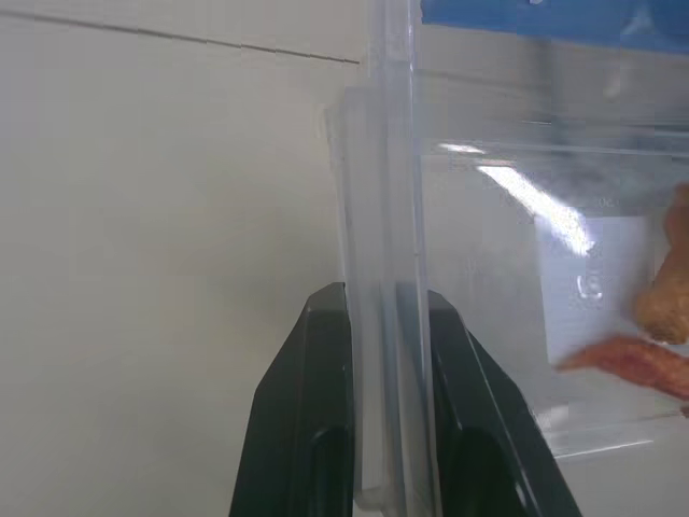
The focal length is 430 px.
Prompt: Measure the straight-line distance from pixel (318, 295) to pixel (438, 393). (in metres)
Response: I'd say 0.030 metres.

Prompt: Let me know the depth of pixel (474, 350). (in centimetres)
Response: 7.0 centimetres, roughly.

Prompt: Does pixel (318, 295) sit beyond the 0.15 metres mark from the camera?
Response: no

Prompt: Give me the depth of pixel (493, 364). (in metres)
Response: 0.068 metres.

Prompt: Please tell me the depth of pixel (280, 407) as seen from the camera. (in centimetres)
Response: The depth is 6.2 centimetres.

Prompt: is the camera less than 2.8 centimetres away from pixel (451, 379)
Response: no

